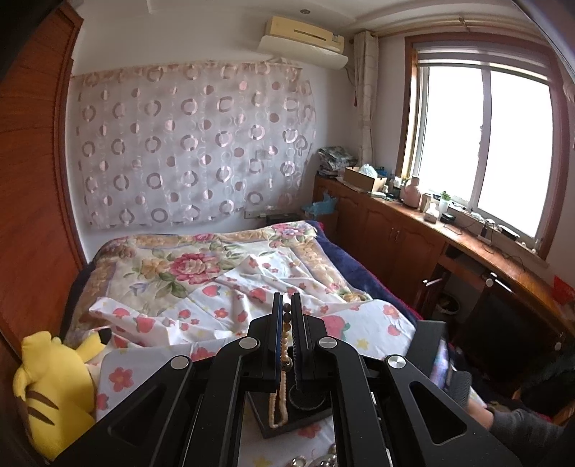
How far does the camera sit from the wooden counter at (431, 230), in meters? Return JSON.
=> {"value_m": 1.183}
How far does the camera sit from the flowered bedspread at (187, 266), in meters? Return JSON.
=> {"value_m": 1.030}
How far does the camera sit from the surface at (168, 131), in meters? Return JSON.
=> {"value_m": 1.475}
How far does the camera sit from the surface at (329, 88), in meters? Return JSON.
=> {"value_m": 1.843}
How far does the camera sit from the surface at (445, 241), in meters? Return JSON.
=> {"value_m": 1.098}
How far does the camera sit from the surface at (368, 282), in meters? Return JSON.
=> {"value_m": 1.041}
